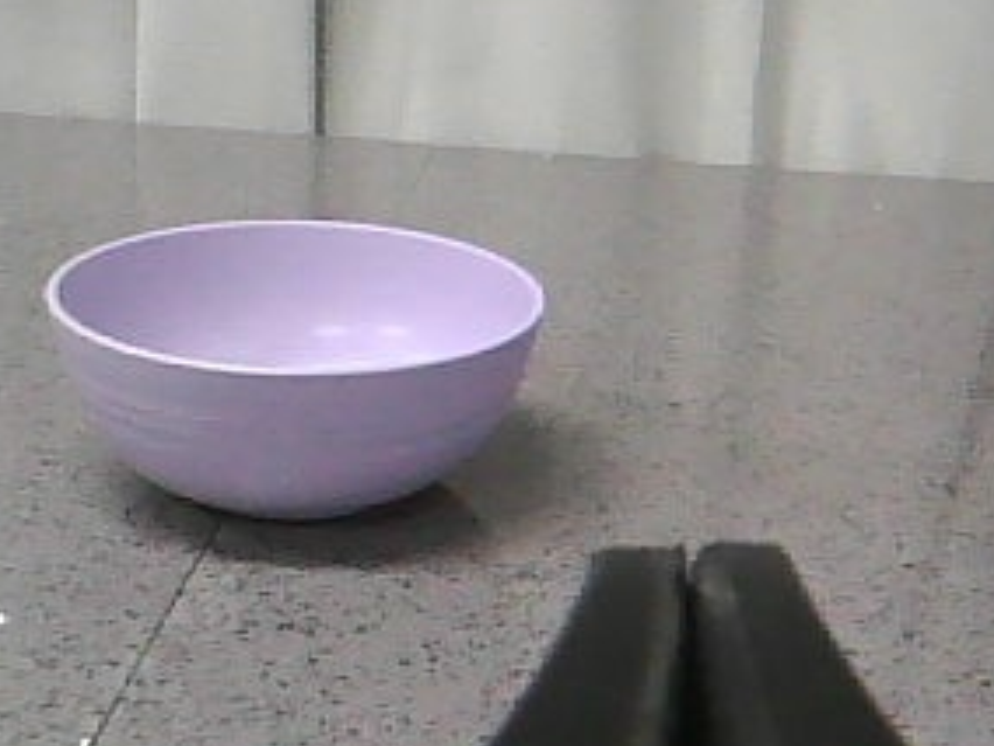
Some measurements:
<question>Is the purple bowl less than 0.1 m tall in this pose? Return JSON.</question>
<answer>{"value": true}</answer>
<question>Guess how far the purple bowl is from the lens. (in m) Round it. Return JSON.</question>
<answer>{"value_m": 0.43}</answer>
